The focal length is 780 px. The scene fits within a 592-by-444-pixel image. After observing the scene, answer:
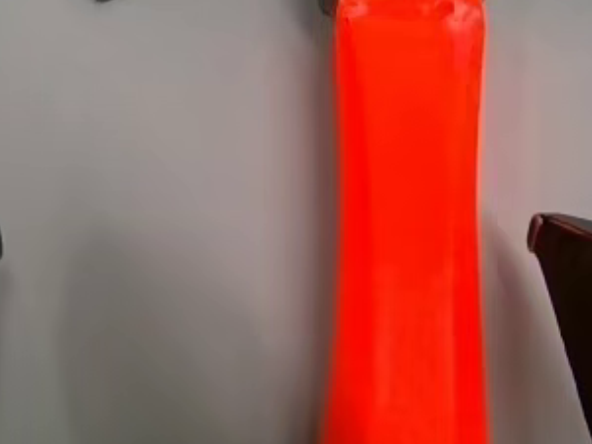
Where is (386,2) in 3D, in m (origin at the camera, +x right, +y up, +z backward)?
(0.012, 0.029, -0.103)

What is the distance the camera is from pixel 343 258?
0.315 ft

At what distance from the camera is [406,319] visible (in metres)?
0.093

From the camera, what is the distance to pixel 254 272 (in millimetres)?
109

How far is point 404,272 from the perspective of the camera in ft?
0.309

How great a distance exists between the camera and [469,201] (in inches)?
3.86

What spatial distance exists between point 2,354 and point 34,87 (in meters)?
0.041

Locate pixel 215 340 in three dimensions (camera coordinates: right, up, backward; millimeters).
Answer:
(-11, -16, -106)

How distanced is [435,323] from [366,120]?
26 mm

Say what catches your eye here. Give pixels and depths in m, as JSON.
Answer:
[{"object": "orange-handled hammer", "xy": [408, 258], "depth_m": 0.095}]

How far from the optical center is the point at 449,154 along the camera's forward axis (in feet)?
0.322

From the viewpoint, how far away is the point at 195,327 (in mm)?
107

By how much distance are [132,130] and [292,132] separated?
24mm

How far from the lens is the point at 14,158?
0.113m
